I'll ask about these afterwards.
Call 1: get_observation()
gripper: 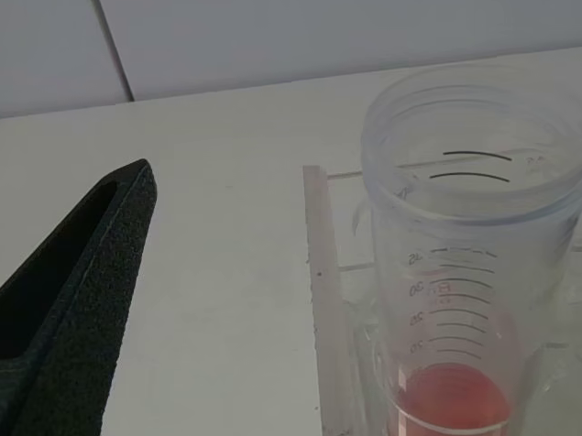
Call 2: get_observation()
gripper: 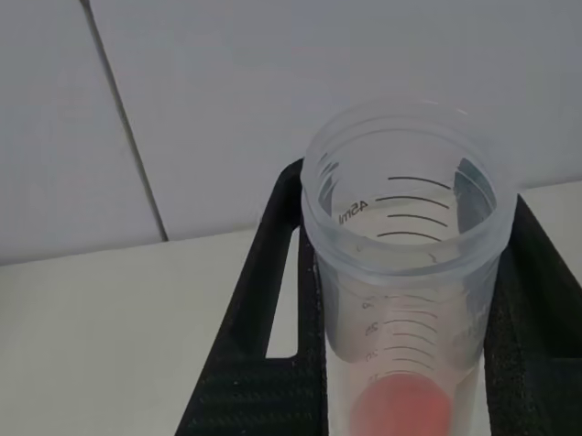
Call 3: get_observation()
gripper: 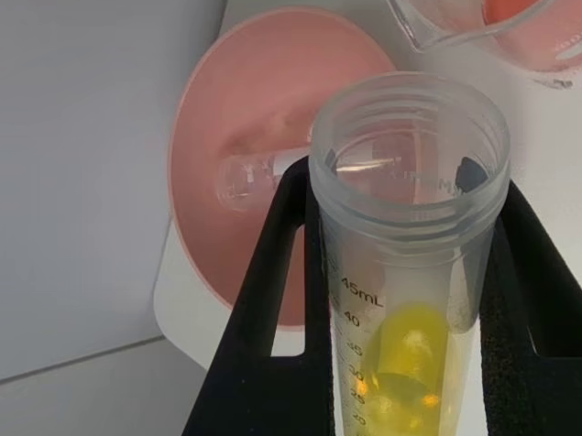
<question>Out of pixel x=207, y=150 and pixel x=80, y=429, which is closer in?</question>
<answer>Pixel x=207, y=150.</answer>
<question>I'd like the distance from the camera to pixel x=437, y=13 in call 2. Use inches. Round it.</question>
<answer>12in.</answer>
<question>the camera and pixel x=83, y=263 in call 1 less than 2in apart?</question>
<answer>No.</answer>
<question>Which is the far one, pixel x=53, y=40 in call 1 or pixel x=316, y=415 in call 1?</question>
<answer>Pixel x=53, y=40 in call 1.</answer>
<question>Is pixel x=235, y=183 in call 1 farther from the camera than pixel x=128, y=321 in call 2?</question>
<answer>No.</answer>
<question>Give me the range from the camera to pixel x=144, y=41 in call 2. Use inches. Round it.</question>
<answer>13in.</answer>
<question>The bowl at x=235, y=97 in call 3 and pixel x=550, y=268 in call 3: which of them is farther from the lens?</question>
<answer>The bowl at x=235, y=97 in call 3.</answer>
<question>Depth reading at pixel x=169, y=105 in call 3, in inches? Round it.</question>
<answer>15in.</answer>
